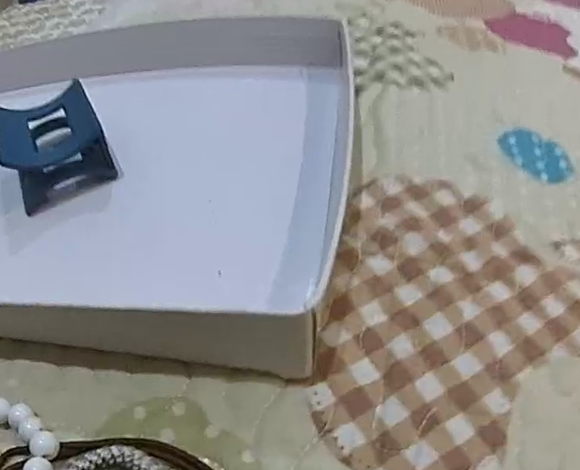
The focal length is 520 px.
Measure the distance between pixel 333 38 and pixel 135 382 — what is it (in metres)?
0.221

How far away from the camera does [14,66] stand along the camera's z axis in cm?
31.6

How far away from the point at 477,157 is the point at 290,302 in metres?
0.126

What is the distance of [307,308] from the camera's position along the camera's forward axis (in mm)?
136

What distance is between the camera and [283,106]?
0.268m

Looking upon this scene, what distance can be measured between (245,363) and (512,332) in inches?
3.76

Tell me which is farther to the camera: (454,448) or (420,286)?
(420,286)

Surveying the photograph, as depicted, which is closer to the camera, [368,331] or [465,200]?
[368,331]

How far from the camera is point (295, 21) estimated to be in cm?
28.3

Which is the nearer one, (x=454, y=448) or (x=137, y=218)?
(x=454, y=448)

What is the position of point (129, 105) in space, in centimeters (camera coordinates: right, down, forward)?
(-8.6, -7.8, 28.3)

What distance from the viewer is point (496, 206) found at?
8.47 inches

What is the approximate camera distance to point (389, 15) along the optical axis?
0.361 metres

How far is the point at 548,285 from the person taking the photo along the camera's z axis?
186 mm

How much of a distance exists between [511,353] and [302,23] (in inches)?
8.14

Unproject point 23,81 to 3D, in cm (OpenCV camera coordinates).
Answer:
(-17.5, -11.9, 32.2)

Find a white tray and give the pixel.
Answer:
(336, 244)

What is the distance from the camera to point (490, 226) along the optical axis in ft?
0.677
